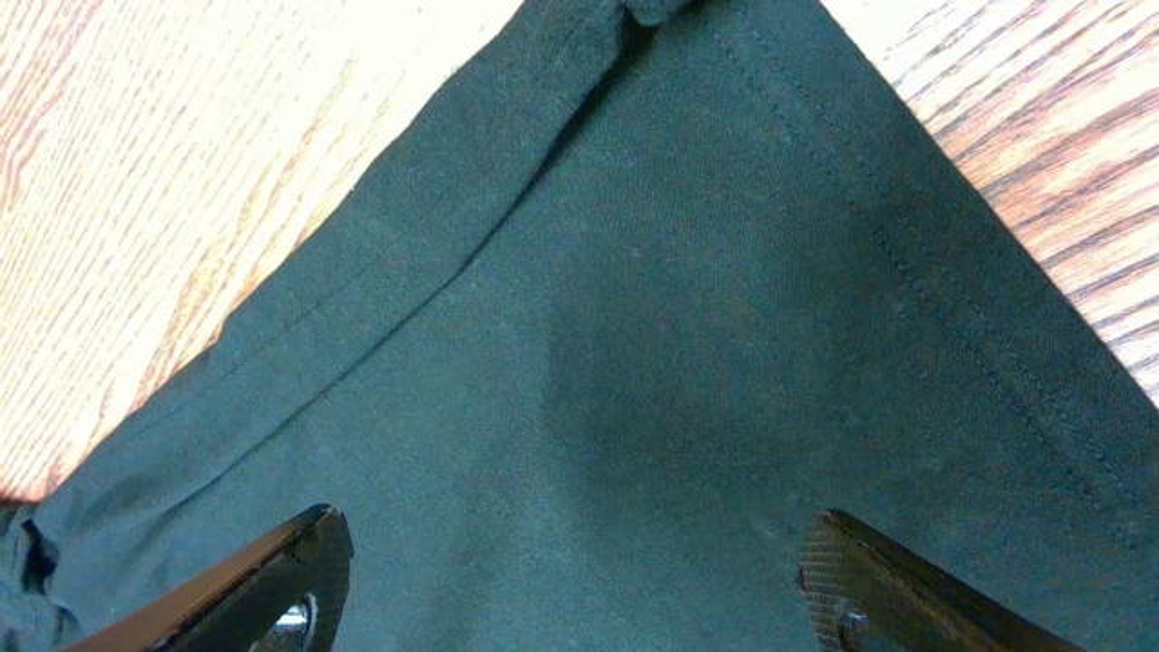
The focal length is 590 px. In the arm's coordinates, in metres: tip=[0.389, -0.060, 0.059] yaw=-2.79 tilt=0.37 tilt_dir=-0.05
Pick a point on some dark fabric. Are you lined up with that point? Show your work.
Dark fabric: pixel (661, 317)
Where the gripper would land: (661, 389)
Gap right in the image ≈ 0.000 m
Gap up in the image ≈ 0.019 m
Image right, in the arm's axes = (cos(yaw), sin(yaw)) = (cos(-2.79), sin(-2.79)) = (-0.939, -0.344)
Image up, in the arm's axes = (-sin(yaw), cos(yaw)) = (0.344, -0.939)
Move = gap right × image right + gap up × image up = 0.000 × (-0.939, -0.344) + 0.019 × (0.344, -0.939) = (0.007, -0.018) m
New position = tip + move = (0.389, -0.060) + (0.007, -0.018) = (0.396, -0.078) m
Distance to move = √(0.007² + (-0.018)²) = 0.019 m
Lined up (within 0.02 m)? 0.019 < 0.02, so yes
